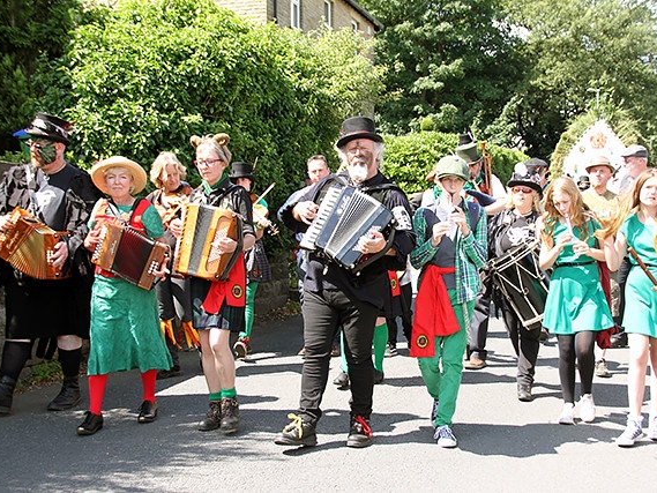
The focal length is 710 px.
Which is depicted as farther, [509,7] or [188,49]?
[509,7]

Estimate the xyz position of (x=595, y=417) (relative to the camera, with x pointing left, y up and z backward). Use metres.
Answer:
(-2.06, -1.32, -5.46)

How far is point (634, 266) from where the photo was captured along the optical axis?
5.12 m

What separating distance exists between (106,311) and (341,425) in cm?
191

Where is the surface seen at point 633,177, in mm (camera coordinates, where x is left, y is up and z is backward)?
(-3165, 719, -7326)

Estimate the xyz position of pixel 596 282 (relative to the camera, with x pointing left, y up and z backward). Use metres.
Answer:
(-2.03, -0.27, -5.36)

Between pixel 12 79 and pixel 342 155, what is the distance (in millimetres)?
5225

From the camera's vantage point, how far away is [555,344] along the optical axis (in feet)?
28.9

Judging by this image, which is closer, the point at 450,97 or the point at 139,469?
the point at 139,469

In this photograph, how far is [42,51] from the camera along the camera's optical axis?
28.5 ft

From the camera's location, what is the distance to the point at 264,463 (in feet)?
14.6

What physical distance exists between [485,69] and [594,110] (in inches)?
374

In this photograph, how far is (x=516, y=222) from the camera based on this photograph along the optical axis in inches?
260

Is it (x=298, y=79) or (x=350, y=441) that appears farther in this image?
(x=298, y=79)

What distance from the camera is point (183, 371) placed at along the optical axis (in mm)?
7164

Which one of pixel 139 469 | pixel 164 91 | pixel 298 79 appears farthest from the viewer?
pixel 298 79

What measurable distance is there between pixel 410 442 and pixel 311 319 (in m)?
1.11

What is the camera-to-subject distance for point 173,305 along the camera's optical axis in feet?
22.9

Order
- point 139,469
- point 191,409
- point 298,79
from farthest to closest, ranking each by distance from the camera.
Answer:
1. point 298,79
2. point 191,409
3. point 139,469

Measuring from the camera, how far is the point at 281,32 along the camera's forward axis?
12.2 metres

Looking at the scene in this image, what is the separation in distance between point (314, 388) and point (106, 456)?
1400mm

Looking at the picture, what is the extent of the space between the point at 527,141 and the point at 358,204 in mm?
44253

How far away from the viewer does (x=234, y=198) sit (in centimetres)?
514
